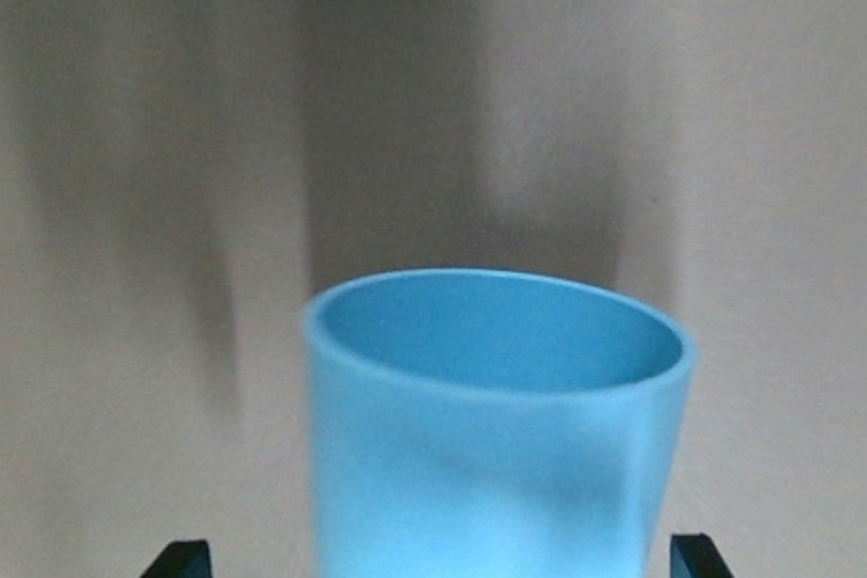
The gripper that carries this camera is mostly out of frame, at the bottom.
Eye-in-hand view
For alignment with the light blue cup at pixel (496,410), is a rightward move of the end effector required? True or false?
true
